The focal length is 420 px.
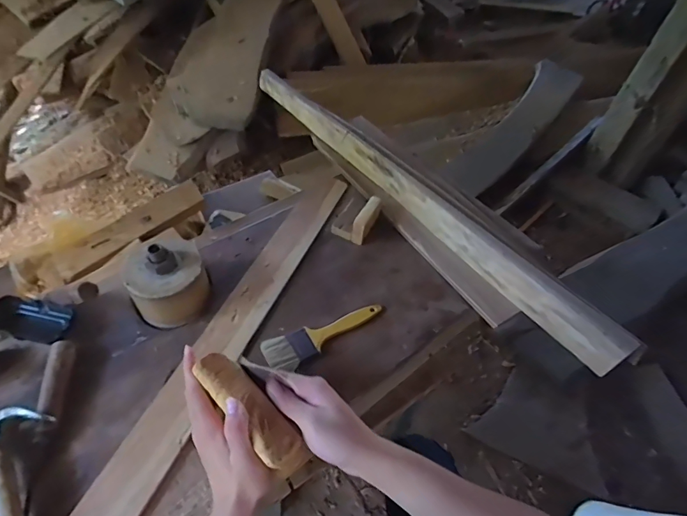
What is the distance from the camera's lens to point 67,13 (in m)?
1.759

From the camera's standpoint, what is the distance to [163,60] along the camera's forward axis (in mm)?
2112

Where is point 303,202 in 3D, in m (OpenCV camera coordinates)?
(-0.071, -0.098, 0.747)

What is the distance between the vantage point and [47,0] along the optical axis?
174.4 cm

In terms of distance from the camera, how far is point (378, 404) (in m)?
0.639

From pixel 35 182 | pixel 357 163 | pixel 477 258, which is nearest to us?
pixel 477 258

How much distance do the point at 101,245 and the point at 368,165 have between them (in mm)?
492

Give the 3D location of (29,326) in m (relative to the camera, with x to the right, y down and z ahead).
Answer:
(-0.440, 0.096, 0.589)

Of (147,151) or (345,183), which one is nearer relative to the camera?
(345,183)

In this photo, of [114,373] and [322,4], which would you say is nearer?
[114,373]

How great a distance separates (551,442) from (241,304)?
44.62 inches

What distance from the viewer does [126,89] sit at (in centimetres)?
204.2

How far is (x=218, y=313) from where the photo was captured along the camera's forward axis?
0.598 meters

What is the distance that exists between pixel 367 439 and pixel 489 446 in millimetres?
979

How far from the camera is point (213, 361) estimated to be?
0.435 meters

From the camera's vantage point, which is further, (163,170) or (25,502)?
(163,170)

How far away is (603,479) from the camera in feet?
3.748

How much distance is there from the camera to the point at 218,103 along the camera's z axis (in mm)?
1713

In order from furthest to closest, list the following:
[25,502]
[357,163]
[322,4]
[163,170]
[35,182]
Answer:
1. [322,4]
2. [35,182]
3. [163,170]
4. [357,163]
5. [25,502]

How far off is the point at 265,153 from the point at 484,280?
5.599ft

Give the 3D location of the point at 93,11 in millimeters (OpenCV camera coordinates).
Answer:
(-1070, -1056, 1800)

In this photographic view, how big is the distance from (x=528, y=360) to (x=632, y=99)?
4.031ft

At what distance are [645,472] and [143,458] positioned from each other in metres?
1.377
